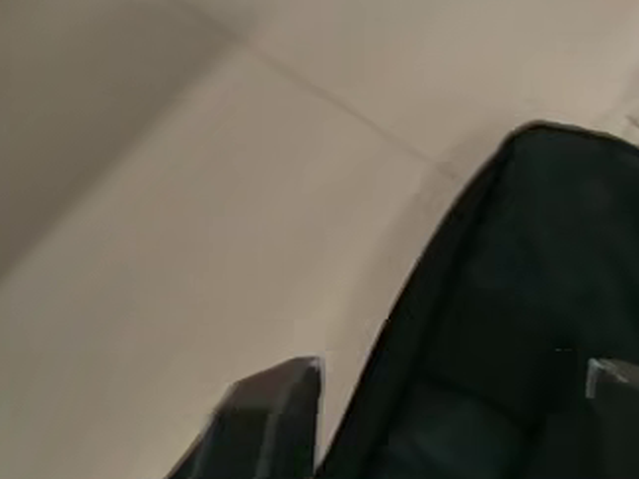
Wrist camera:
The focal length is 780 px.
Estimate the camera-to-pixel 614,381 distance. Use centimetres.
Approximately 9.3 cm.
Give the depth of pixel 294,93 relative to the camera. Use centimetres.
Approximately 33.6 cm.
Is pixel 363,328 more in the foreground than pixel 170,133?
Yes.
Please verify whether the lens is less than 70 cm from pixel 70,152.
Yes.
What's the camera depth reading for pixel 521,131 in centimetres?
Approximately 31.1 cm.
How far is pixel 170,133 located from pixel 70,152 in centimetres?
Approximately 3.8 cm.
